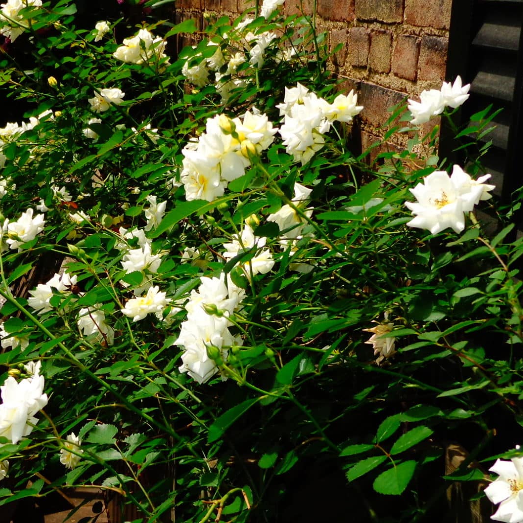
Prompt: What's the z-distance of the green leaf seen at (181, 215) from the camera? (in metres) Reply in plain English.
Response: The range from the camera to the green leaf seen at (181, 215) is 0.976 metres.

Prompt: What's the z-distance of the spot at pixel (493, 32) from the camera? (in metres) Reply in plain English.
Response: The range from the camera to the spot at pixel (493, 32) is 1.323 metres.

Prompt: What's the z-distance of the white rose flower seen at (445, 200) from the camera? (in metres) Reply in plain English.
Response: The range from the camera to the white rose flower seen at (445, 200) is 0.982 metres.

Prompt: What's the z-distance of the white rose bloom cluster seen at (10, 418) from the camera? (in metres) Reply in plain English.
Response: The range from the camera to the white rose bloom cluster seen at (10, 418) is 1.040 metres.

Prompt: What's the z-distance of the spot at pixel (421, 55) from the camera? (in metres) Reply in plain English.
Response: The range from the camera to the spot at pixel (421, 55) is 1.528 metres.

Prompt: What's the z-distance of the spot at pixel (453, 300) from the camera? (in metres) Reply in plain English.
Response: The range from the camera to the spot at pixel (453, 300) is 1.022 metres.

